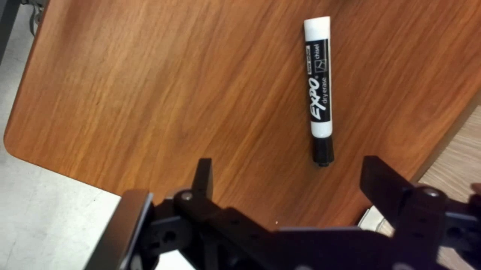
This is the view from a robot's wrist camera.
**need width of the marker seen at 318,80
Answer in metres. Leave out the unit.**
0.018

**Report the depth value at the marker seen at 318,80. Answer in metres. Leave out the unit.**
0.214

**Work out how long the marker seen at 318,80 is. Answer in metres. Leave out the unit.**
0.120

